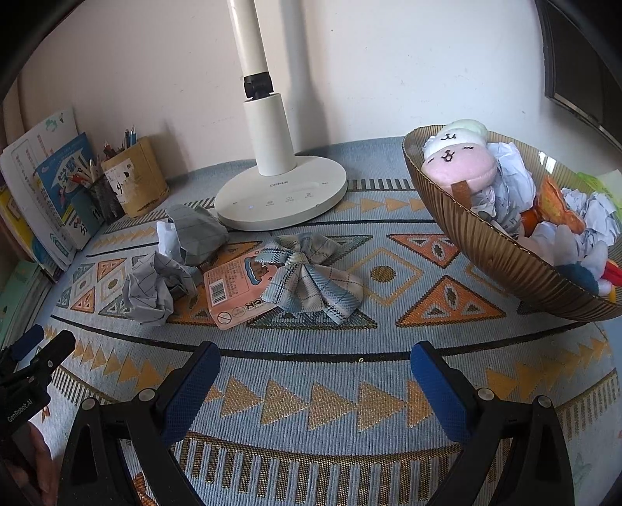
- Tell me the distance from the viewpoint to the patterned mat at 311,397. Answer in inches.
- 4.7 inches
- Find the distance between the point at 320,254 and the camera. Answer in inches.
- 7.5 inches
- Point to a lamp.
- 280,194
